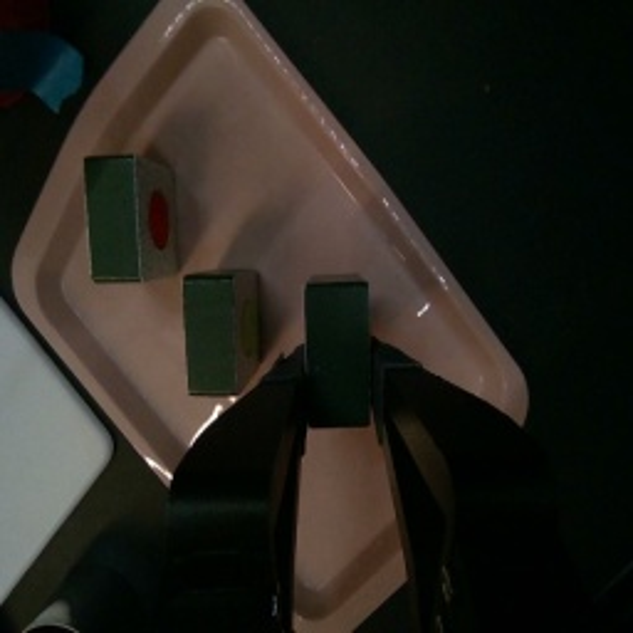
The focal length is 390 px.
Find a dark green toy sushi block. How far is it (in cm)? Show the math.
Position in the image: (129, 201)
Endpoints: (88, 219), (175, 216)
Apparent span = sqrt((175 - 88)^2 + (219 - 216)^2) = 87 px
Real span: about 3.4 cm
Depth = focal length * real span / apparent span = 390 * 3.4 / 87 = 15.2 cm
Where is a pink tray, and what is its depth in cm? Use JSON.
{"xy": [268, 181], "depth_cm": 17.0}
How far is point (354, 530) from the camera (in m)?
0.192
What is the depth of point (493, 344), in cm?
16.9
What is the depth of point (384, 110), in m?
0.168
